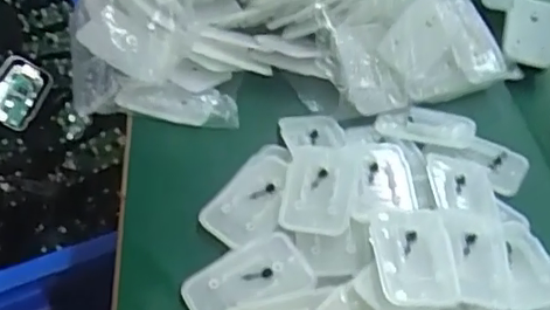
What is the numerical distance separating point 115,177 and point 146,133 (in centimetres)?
16.0

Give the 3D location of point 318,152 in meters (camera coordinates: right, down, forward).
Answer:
(0.028, -0.001, 0.418)

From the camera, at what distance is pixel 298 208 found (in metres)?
0.393

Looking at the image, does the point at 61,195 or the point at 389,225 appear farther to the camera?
the point at 61,195

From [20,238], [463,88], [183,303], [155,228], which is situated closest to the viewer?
[183,303]

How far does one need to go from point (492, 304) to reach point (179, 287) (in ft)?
0.568

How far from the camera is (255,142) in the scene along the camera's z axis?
0.449 m

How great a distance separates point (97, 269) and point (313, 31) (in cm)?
25.0

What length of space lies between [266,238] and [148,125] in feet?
0.439

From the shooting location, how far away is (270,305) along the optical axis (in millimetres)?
353

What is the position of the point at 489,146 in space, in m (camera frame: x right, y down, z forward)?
(0.149, -0.006, 0.446)

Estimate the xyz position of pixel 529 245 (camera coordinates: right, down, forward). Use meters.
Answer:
(0.153, 0.054, 0.386)

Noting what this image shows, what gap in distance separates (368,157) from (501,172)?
96 millimetres

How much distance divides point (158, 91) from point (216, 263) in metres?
0.148

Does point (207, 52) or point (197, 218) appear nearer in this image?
point (197, 218)

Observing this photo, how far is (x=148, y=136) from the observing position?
45.6 cm

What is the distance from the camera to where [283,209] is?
394 mm

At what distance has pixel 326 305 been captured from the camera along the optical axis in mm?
343

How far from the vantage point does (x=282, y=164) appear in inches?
16.31

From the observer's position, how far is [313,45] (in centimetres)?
48.7

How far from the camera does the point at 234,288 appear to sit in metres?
0.363

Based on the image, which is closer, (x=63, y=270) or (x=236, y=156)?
(x=236, y=156)

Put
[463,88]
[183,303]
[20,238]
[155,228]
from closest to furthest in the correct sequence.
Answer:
[183,303] → [155,228] → [463,88] → [20,238]
